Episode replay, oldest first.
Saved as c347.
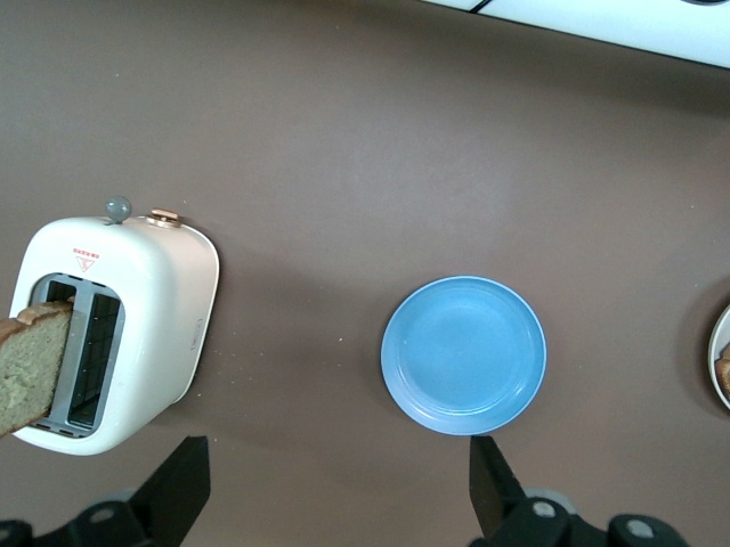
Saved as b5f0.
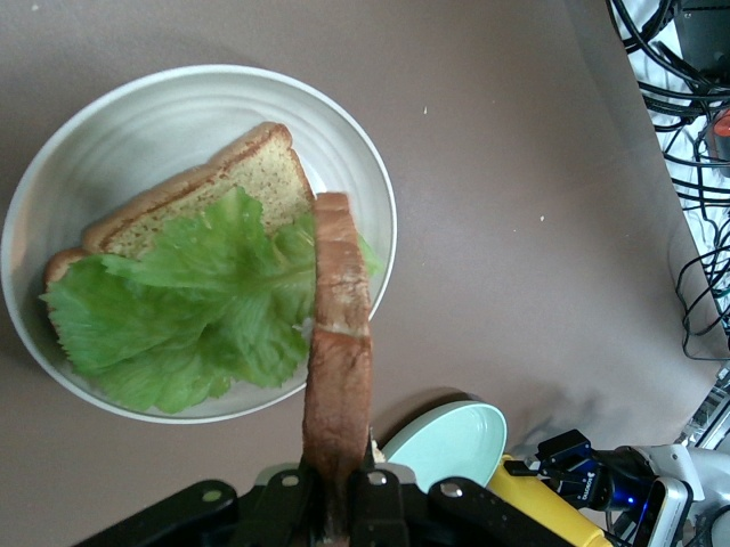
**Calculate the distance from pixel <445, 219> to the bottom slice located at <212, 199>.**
That's roughly 188 millimeters.

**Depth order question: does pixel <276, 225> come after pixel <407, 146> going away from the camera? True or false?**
False

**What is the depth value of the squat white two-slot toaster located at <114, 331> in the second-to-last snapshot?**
419 millimeters.

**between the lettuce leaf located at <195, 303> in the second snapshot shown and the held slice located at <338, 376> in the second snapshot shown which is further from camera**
The lettuce leaf is further.

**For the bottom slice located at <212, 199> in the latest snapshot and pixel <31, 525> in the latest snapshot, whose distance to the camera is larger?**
Pixel <31, 525> in the latest snapshot is more distant.

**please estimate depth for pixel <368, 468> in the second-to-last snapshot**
Pixel <368, 468> in the second-to-last snapshot sits about 580 millimeters away.

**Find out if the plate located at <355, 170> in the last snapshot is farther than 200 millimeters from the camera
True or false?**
True

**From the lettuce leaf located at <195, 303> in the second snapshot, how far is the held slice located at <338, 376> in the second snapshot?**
Approximately 122 millimeters.

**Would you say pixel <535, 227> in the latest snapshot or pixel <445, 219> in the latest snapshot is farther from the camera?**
Pixel <535, 227> in the latest snapshot, I'd say.

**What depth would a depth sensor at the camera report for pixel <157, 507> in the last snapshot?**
Its depth is about 105 millimeters.

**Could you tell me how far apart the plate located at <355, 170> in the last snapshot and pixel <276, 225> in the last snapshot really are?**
Close to 61 millimeters.

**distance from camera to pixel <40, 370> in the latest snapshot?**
Depth: 230 millimeters.

